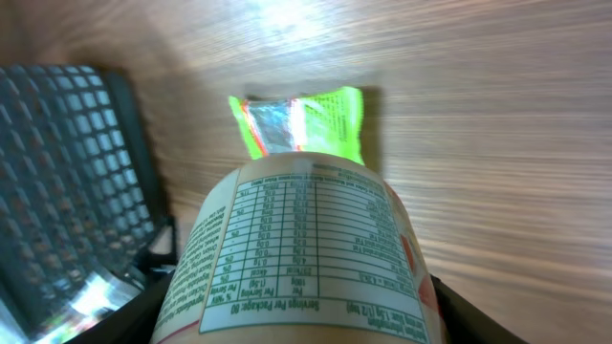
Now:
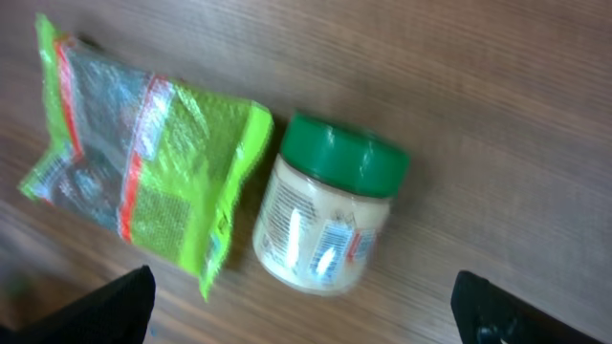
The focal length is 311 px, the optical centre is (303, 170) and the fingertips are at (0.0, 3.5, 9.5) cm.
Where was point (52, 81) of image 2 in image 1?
[243, 127]
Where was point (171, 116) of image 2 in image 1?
[306, 115]
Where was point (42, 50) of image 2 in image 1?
[235, 113]
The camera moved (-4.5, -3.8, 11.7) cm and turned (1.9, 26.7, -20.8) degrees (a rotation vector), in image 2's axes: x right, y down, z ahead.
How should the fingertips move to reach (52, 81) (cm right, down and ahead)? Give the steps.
Match in image 1: (243, 127)
Lens distortion: too large to triangulate
Estimated depth ≈ 22.4 cm
Right of the camera ≈ -18.3 cm
Down from the camera ≈ -6.5 cm
From the fingertips = (right, down, depth) − fingertips = (-18.3, -6.5, 22.4) − (0.0, 3.5, 9.5) = (-18.3, -10.0, 12.9) cm
Between the fingers? no
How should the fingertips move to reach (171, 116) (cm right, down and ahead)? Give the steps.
Match in image 1: (306, 115)
Lens distortion: small
Corrected for the turn = (306, 115) rotated by (-1.9, -26.7, 20.8) degrees = (175, 98)
Disparity in y = 98 − 116 = -18 px
Pixels from centre = 98 − 170 = -72 px
Depth = (focal length × move down − pixels from centre × move ahead) ÷ disparity = (311 × (-3.8) − (-72) × 11.7) ÷ (-18) = (-1181.8 − (-842.4)) ÷ (-18) = -339.4 ÷ (-18) = 18.9 cm
Right of the camera = (x − centre x) × depth ÷ focal length = (171 − 303) × 18.9 ÷ 311 = -8.0 cm
Down from the camera = (y − centre y) × depth ÷ focal length = (116 − 170) × 18.9 ÷ 311 = -3.3 cm
From the fingertips = (right, down, depth) − fingertips = (-8.0, -3.3, 18.9) − (0.0, 3.5, 9.5) = (-8.0, -6.8, 9.4) cm
Between the fingers? no
